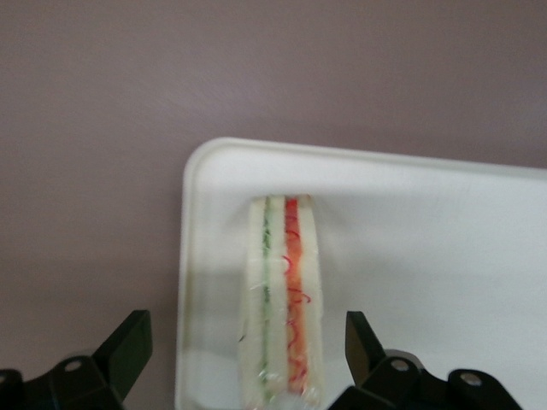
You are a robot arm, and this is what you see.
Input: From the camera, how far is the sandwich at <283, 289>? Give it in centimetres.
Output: 21.7 cm
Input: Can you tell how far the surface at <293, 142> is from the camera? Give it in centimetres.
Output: 26.8 cm
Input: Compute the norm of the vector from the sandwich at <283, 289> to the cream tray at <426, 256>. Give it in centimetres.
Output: 14.6 cm
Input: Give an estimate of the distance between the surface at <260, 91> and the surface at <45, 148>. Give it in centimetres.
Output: 17.7 cm
